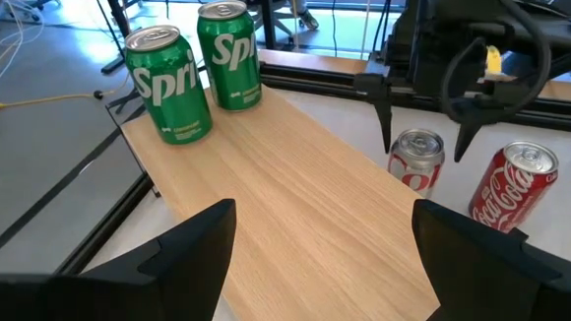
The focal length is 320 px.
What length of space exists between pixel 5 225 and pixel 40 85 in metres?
1.485

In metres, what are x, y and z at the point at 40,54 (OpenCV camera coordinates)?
(-2.278, -0.985, 2.932)

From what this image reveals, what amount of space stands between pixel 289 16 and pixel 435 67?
271.8 cm

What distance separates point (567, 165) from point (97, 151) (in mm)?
2076

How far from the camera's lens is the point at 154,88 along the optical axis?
1.026 ft

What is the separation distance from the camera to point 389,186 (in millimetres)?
317

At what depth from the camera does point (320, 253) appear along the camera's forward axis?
0.271 m

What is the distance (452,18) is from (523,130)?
1.298 feet

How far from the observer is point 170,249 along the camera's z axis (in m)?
0.070

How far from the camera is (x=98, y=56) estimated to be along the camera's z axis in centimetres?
281.0

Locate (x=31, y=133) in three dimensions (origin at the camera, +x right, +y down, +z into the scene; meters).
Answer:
(-1.655, -0.176, 2.058)

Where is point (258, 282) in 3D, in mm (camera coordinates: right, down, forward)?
(-22, 98, 257)

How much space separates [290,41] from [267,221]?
2.609m

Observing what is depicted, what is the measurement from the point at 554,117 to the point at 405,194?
467 millimetres

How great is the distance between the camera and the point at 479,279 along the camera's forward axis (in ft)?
0.231

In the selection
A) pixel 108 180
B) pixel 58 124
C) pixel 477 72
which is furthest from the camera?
pixel 58 124

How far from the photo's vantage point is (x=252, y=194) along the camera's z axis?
1.064 feet

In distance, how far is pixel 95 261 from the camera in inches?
17.36

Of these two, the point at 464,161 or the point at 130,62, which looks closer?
the point at 130,62

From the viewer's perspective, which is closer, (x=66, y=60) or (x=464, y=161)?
(x=464, y=161)

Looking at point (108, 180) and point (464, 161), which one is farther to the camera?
point (108, 180)

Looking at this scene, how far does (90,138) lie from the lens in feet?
6.483

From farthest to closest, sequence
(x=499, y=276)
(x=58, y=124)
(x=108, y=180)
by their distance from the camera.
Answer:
(x=58, y=124)
(x=108, y=180)
(x=499, y=276)
